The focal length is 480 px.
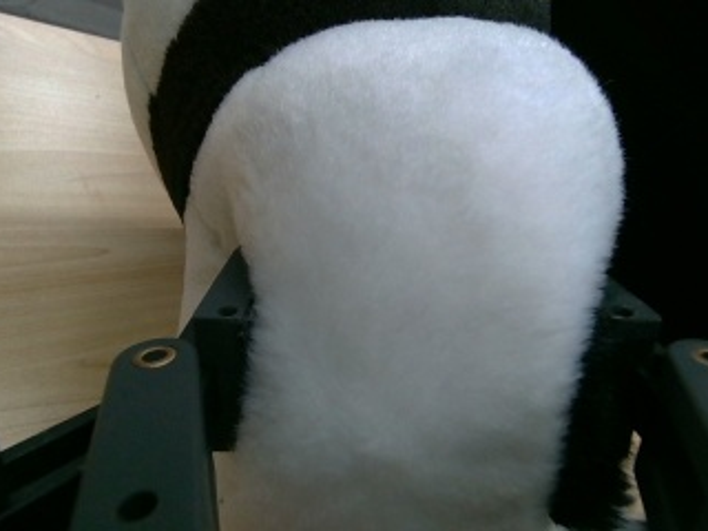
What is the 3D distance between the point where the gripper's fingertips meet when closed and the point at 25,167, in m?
0.224

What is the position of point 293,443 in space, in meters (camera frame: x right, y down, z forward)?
(-0.010, 0.030, 0.081)

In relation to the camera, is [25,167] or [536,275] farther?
[25,167]

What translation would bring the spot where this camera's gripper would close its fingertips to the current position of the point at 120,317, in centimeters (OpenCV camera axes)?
(-11.7, 2.2, 10.9)

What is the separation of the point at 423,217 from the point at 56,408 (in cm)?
17.7

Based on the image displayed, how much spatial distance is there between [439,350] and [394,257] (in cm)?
1.6

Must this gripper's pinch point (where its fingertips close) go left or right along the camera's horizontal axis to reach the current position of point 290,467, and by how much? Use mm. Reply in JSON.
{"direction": "left", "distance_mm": 20}

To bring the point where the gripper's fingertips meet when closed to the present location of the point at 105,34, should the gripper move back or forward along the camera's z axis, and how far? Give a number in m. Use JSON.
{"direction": "forward", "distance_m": 0.232}

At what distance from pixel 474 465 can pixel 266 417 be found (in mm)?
35

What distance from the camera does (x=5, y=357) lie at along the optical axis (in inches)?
7.26

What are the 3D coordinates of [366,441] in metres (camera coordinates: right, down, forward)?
(0.002, 0.029, 0.079)

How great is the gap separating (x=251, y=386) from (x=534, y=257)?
5.1 centimetres

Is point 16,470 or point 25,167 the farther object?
point 25,167

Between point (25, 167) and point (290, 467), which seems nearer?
point (290, 467)

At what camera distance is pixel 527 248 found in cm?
7.3

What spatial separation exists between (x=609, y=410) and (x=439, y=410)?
0.087ft

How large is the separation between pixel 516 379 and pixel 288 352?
1.47 inches

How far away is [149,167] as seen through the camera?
0.287 metres

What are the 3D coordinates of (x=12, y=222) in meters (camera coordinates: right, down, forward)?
(-0.157, -0.020, 0.219)

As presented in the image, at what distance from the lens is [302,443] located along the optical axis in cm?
8.0

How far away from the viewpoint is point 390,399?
0.078m

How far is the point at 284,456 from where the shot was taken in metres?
0.081

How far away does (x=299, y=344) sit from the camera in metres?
0.082

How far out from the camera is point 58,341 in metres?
0.198

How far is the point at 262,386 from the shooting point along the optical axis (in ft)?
0.270
